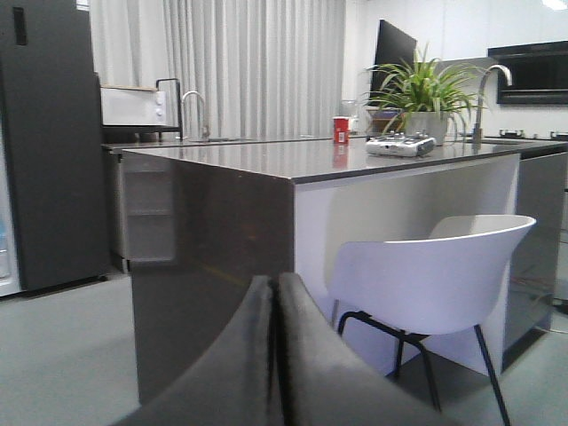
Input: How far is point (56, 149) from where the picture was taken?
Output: Somewhere near 254 centimeters.
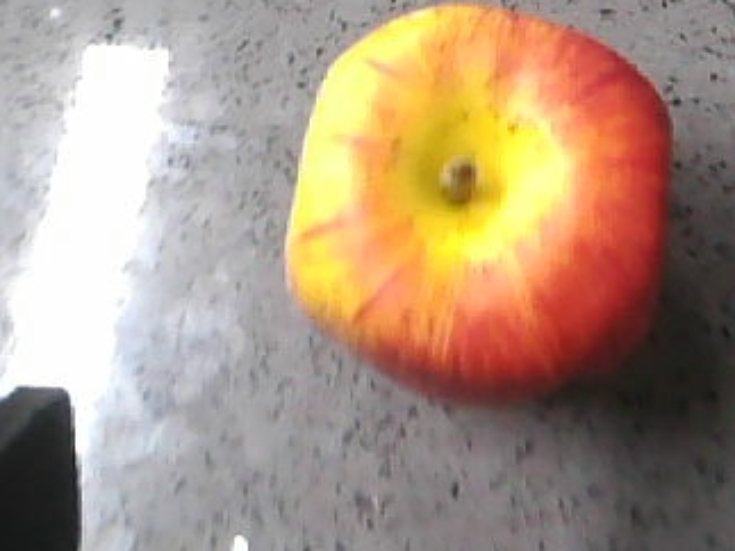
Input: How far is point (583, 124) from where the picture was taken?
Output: Somewhere near 18 centimeters.
